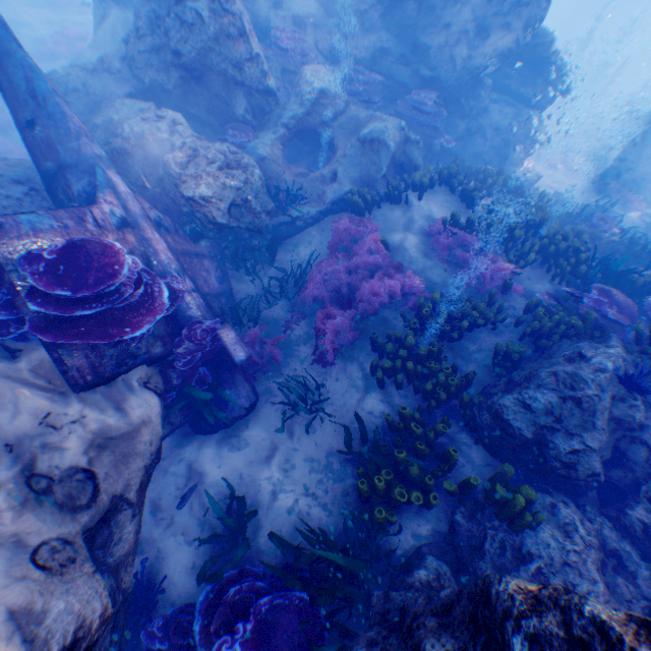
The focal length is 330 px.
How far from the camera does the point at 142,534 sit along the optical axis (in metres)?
5.30

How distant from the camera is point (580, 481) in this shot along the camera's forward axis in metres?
4.74

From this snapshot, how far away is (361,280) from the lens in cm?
746

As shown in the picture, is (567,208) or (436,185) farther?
(567,208)

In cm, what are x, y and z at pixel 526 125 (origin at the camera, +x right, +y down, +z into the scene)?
(797, -793, 1291)

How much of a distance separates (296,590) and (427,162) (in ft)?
42.9

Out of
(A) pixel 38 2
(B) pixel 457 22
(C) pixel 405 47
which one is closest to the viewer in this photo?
(B) pixel 457 22

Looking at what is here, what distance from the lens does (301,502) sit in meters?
5.14

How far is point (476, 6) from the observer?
10.4 meters

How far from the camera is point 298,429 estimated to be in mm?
6098

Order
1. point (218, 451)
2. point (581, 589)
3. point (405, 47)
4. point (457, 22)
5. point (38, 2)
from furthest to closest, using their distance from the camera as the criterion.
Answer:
point (38, 2)
point (405, 47)
point (457, 22)
point (218, 451)
point (581, 589)

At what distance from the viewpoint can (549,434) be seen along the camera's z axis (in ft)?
14.4

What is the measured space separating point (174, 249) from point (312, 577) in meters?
6.23

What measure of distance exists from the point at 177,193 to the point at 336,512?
6.93 m

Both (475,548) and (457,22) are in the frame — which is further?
(457,22)

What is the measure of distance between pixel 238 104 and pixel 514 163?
34.2ft

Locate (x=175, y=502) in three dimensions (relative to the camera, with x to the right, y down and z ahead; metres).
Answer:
(-2.58, 3.06, 5.61)

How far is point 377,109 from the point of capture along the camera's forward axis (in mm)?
11477

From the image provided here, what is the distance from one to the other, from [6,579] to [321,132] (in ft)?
37.6

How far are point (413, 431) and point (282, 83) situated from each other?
11568 mm

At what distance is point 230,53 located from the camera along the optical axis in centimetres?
827

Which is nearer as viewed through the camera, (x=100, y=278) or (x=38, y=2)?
(x=100, y=278)

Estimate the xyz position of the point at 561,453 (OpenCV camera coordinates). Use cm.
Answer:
(313, 169, 430)
